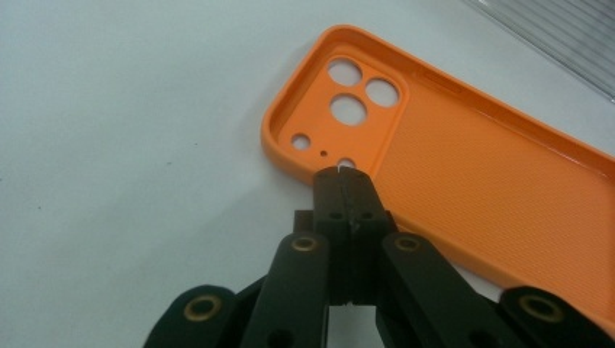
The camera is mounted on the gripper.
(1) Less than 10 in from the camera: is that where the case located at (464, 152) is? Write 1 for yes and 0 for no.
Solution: 1
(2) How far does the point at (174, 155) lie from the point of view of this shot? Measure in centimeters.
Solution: 11.8 cm
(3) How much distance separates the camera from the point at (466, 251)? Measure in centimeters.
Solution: 10.2 cm
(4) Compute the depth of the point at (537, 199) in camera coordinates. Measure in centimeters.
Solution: 12.2 cm
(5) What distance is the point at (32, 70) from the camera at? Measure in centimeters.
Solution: 12.5 cm
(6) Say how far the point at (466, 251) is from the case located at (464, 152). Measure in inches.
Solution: 1.9 in
